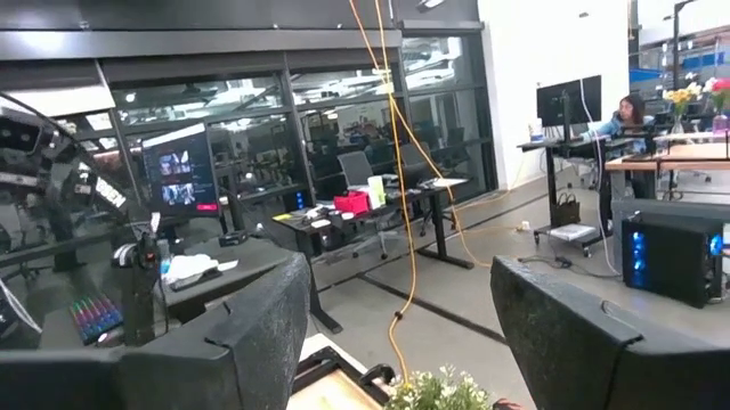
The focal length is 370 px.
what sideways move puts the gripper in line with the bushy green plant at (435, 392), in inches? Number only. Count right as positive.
2.7
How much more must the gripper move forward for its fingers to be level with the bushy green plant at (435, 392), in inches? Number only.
9.9
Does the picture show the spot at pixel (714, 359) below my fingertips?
yes
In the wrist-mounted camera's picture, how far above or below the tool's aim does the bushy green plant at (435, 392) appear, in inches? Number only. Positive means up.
-12.8
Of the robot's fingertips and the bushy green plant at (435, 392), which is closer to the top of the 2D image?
the robot's fingertips
